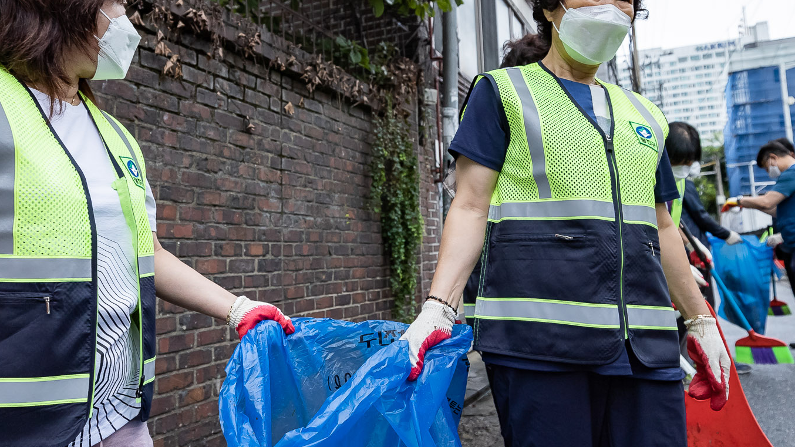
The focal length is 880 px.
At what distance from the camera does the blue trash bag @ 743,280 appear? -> The image puts the blue trash bag @ 743,280 at a depth of 3.94 metres.
